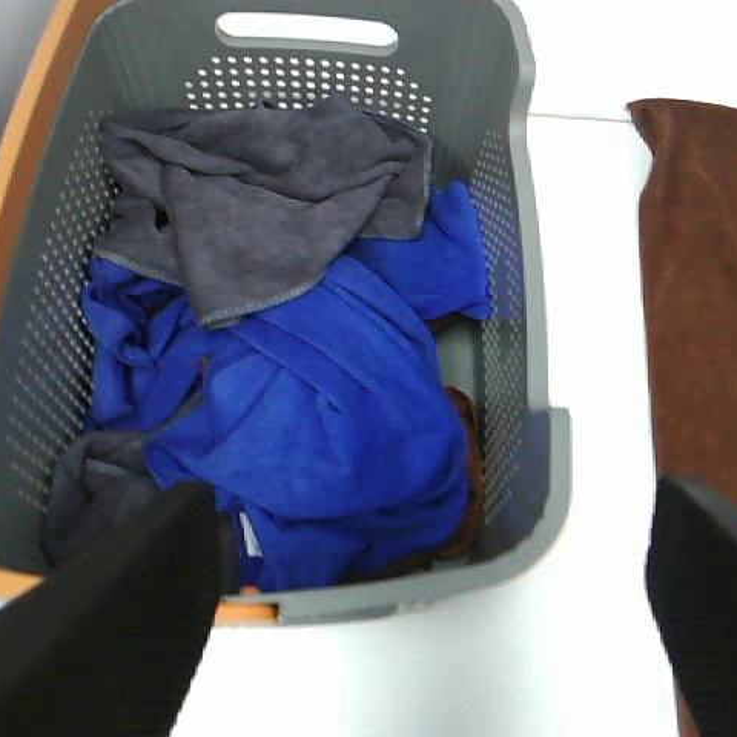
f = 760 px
how wide is the dark grey cloth at (240,203), more than 50 centimeters? Answer in JSON. Answer: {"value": false}
